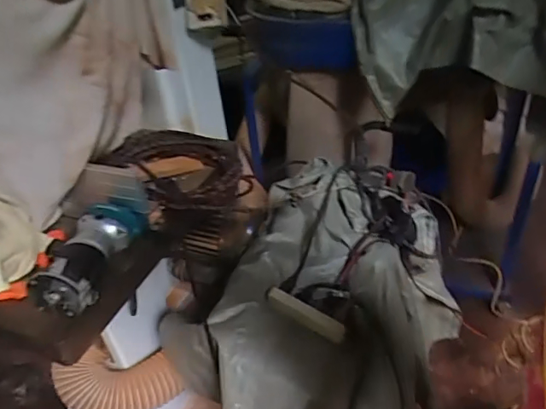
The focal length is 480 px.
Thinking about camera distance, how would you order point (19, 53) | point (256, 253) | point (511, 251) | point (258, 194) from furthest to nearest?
point (511, 251) > point (258, 194) > point (256, 253) > point (19, 53)

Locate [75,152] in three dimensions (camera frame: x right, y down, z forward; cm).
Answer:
(-32.5, -8.6, 79.8)

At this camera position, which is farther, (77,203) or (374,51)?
(374,51)

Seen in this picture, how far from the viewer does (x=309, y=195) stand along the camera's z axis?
3.527ft

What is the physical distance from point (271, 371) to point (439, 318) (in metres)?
0.810

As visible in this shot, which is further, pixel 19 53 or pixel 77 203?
pixel 77 203

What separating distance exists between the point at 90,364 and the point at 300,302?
0.507 meters

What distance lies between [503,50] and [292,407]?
3.164 feet

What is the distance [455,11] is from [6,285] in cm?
110.6

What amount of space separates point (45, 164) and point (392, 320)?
70.5cm

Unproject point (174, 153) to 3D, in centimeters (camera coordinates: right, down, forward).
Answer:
(-21.6, -11.1, 106.3)

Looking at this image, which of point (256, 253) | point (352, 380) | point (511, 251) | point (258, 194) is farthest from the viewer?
point (511, 251)

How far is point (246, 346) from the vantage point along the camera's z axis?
0.864 m

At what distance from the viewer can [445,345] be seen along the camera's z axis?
5.306 feet

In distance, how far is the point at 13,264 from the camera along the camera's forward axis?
31.66 inches

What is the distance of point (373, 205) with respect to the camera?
3.616 ft

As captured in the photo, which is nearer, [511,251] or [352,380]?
[352,380]

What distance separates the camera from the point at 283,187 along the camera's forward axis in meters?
1.159

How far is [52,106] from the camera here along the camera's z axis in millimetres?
817

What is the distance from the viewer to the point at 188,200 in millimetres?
917

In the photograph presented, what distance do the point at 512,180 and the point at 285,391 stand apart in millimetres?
1588

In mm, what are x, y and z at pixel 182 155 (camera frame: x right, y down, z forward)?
(-199, -107, 1061)

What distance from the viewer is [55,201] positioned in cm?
85.6
